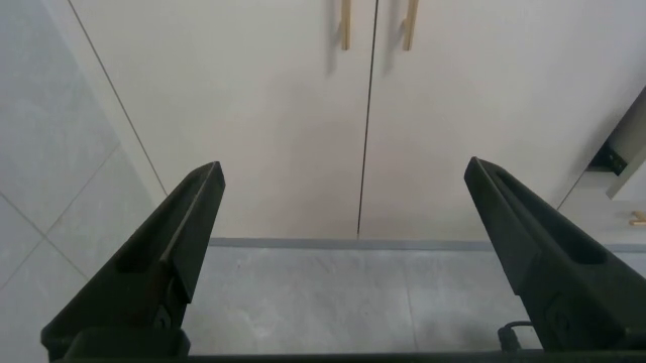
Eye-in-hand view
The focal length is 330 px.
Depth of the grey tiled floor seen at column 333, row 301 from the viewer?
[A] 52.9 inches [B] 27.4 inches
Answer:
B
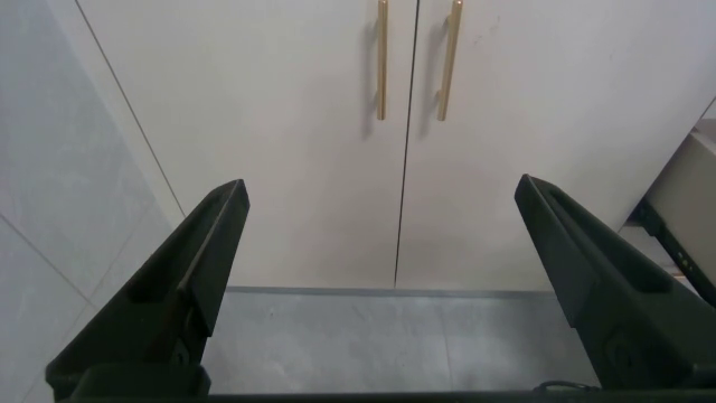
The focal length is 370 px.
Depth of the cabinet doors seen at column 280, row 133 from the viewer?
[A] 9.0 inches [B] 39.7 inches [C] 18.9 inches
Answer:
C
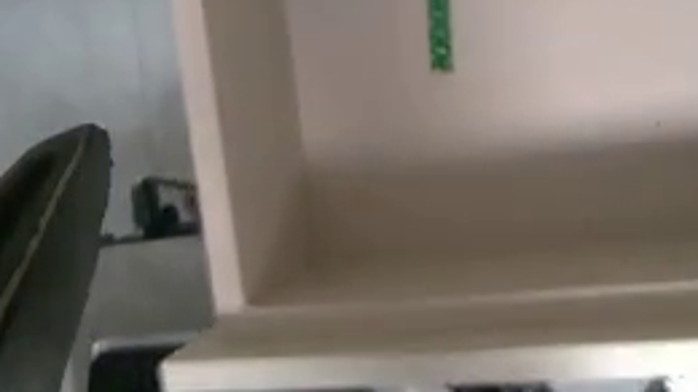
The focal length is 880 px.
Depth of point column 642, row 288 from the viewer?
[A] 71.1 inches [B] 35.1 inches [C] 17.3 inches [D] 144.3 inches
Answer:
C
